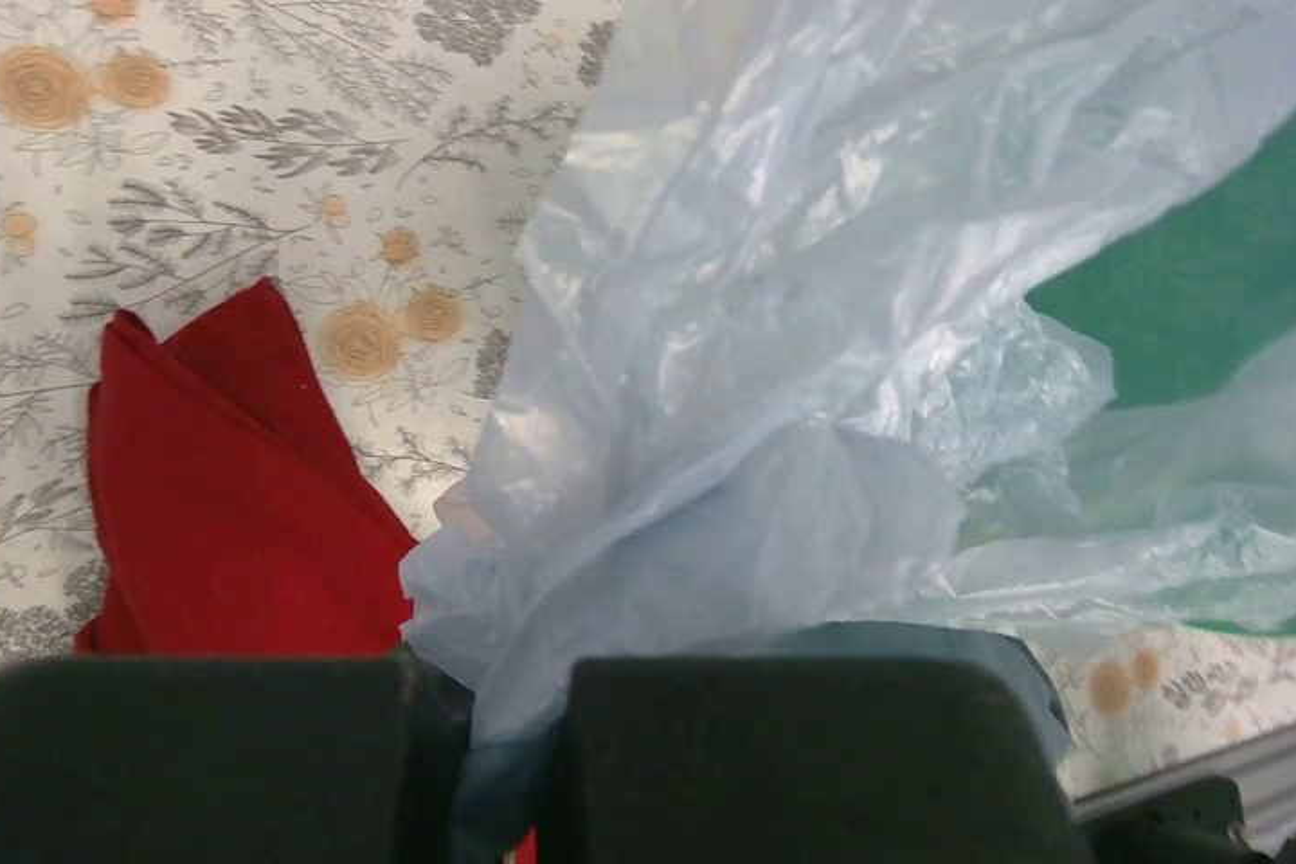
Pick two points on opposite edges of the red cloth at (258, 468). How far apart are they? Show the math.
True size ≈ 10.9 cm
Opposite edges: (89, 465), (357, 471)
Apparent size = √((357 − 89)² + (471 − 465)²) = 268 px
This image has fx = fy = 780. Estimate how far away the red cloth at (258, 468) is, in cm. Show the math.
Distance from the camera = focal length × true size / apparent size = 780 × 10.9 / 268 = 31.7 cm
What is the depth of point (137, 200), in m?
0.358
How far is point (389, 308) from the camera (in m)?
0.393
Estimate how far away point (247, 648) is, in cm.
30.9
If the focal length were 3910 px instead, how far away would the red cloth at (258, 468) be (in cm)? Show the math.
Distance from the camera = focal length × true size / apparent size = 3910 × 10.9 / 268 = 159.0 cm
